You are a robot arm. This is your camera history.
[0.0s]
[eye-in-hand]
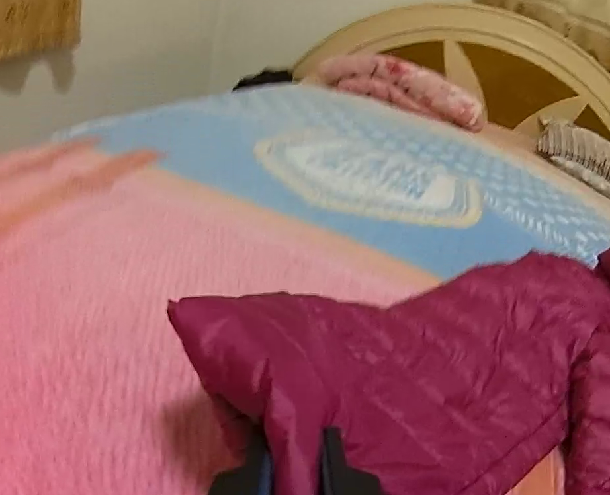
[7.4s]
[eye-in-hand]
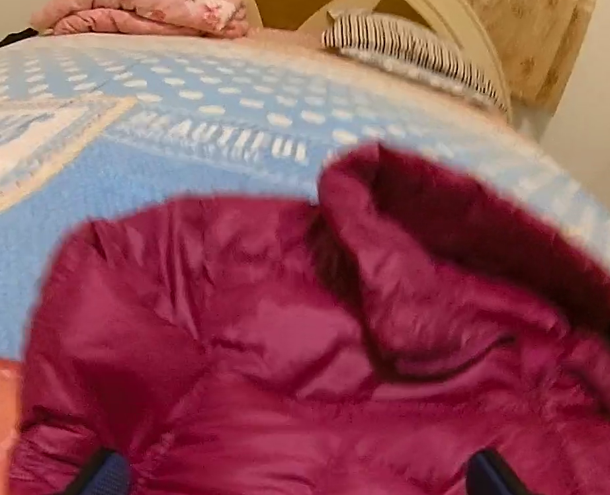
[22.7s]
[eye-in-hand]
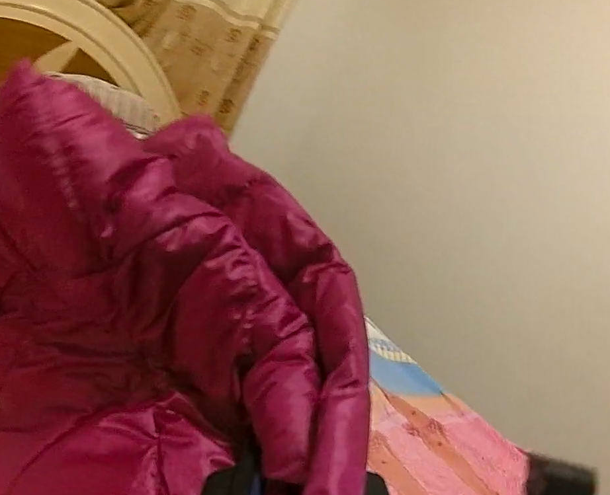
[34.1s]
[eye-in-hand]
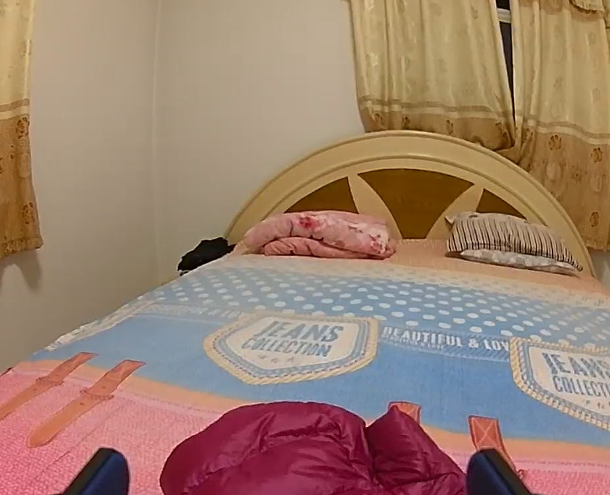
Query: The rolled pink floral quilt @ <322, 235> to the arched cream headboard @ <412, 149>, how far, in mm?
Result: 693 millimeters
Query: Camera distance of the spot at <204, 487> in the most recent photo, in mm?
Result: 225 millimeters
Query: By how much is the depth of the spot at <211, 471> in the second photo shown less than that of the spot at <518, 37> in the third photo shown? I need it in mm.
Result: 996 millimeters
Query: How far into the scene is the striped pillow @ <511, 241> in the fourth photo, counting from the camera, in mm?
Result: 1485 millimeters
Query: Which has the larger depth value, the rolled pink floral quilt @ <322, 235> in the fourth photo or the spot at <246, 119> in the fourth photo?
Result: The spot at <246, 119> in the fourth photo
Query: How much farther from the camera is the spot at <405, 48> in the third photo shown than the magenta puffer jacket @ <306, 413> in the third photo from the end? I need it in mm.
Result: 1332 millimeters
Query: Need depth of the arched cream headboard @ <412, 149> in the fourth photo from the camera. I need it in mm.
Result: 1779 millimeters
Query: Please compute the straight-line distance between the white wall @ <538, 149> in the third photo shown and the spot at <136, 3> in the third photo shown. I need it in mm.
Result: 1508 millimeters
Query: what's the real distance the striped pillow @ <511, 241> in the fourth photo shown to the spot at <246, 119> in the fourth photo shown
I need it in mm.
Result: 1372 millimeters
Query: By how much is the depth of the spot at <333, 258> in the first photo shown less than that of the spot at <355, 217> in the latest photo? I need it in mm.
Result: 1213 millimeters
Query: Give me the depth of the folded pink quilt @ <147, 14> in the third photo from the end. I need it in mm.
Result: 764 millimeters
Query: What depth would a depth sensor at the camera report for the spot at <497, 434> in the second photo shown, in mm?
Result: 133 millimeters
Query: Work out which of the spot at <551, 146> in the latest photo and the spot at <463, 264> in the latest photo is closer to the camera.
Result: The spot at <463, 264> in the latest photo
